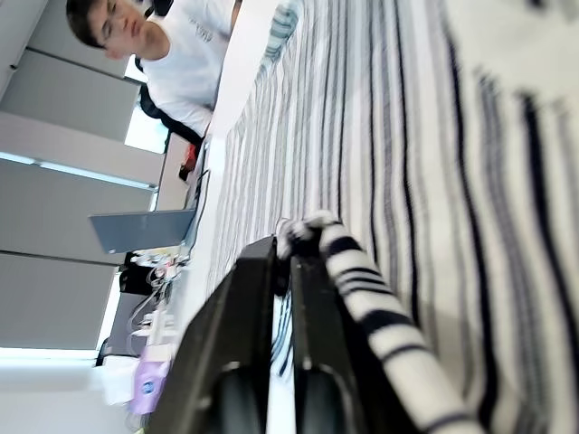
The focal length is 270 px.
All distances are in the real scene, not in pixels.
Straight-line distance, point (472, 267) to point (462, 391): 34 millimetres.
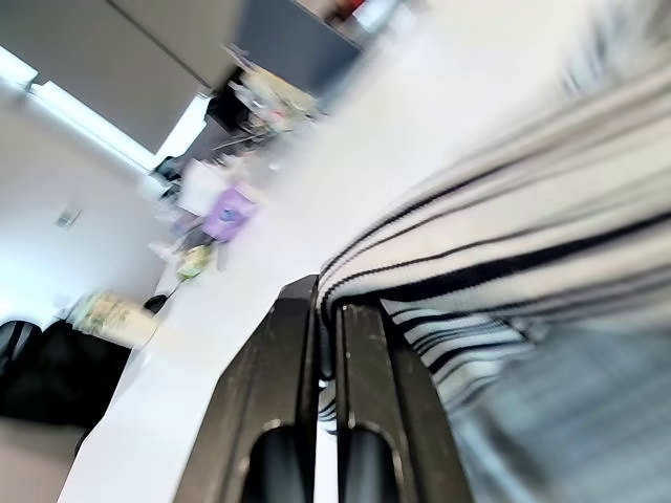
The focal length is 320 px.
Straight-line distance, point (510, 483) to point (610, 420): 39 millimetres.
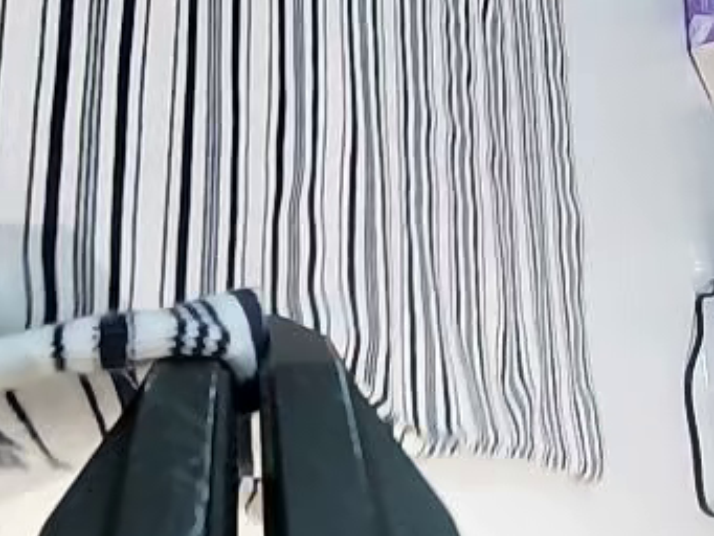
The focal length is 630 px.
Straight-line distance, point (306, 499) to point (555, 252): 309 millimetres.
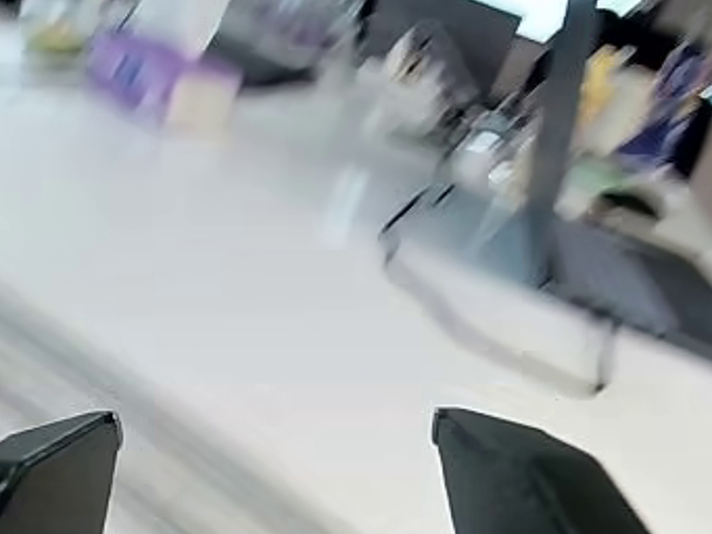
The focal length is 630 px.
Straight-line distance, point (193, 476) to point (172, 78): 468 millimetres.
